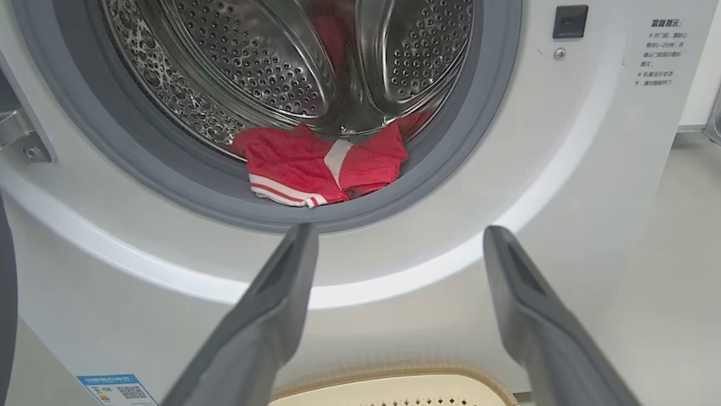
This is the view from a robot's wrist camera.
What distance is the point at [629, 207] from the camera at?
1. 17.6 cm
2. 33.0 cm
2
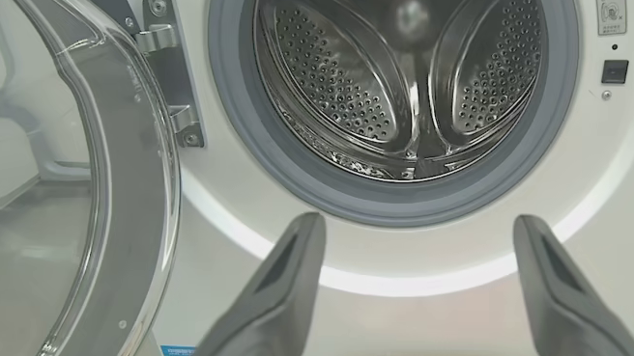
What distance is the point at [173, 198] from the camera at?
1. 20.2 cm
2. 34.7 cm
2
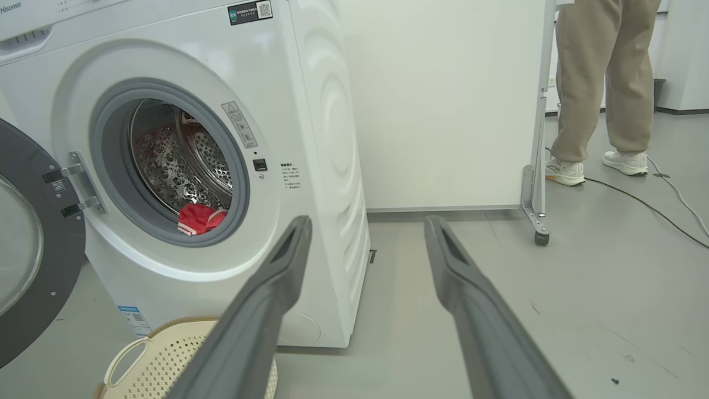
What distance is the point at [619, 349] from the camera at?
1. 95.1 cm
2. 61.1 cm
2
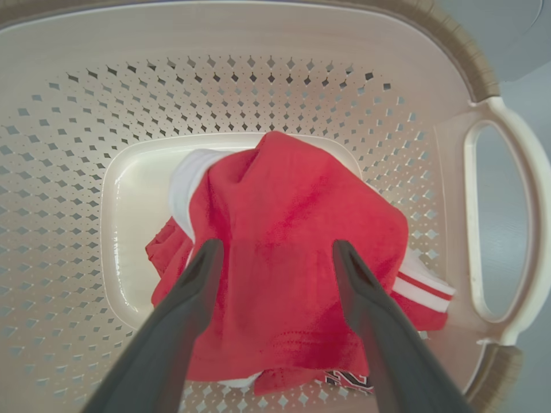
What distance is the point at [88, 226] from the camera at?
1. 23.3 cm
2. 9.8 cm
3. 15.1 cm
1
